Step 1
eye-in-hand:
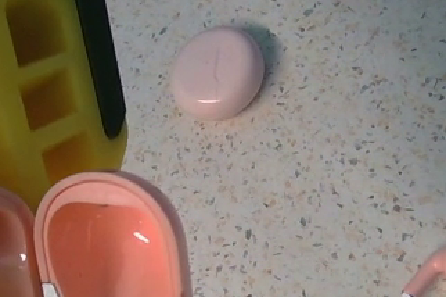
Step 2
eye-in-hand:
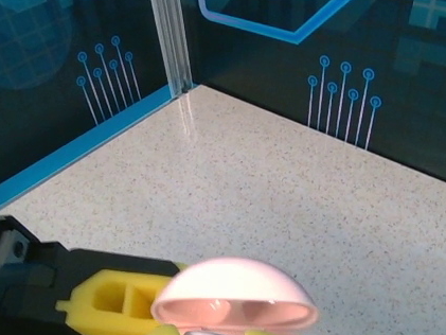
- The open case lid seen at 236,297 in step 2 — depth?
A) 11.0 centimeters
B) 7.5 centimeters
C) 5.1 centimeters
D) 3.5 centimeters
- A)
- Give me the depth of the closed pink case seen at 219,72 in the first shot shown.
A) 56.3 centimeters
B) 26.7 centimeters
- B)
